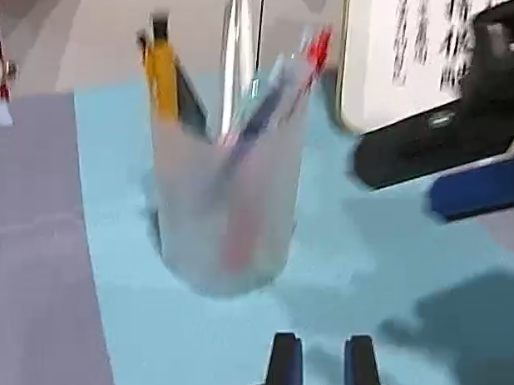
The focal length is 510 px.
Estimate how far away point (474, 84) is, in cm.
11.1
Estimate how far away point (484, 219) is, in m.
0.35
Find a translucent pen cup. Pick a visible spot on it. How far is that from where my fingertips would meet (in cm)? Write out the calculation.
Where the fingertips would meet: pixel (329, 355), depth ≈ 13.1 cm
Translucent pen cup: pixel (223, 202), depth ≈ 22.5 cm
Forward = object depth - fingertip depth = 22.5 - 13.1 = 9.4 cm
Right of the fingertips ≈ -4.7 cm
Down from the fingertips ≈ -4.4 cm
Total distance = √(forward² + right² + down²) = √(9.4² + (-4.7)² + (-4.4)²) = 11.4 cm
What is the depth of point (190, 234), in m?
0.24
